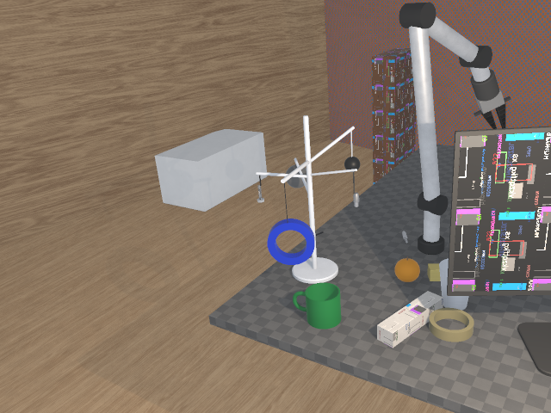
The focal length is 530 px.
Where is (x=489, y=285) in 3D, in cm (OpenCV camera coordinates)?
(42.8, 15.8, 105.1)

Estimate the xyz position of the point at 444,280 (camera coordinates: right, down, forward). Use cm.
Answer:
(39.6, 17.4, 123.1)

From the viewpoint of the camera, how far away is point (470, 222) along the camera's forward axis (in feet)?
3.289

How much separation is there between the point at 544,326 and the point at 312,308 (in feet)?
1.671

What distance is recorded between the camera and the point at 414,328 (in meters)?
1.186

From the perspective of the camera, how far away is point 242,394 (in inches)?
88.11

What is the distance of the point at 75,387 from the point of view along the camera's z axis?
2367mm

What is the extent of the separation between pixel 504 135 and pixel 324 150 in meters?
0.510

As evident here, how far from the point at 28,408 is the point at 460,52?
7.185 ft

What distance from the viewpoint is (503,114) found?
154.0 cm

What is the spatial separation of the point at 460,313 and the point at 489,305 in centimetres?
10.7

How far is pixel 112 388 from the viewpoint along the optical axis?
7.681 ft

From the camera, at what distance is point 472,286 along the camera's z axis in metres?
1.056

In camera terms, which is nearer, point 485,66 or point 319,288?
point 319,288

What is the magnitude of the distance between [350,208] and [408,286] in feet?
1.755

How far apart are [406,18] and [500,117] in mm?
513

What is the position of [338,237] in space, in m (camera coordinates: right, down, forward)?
(0.200, 0.097, 1.662)

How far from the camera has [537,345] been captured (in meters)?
1.100

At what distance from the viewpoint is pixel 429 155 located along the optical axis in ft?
4.557
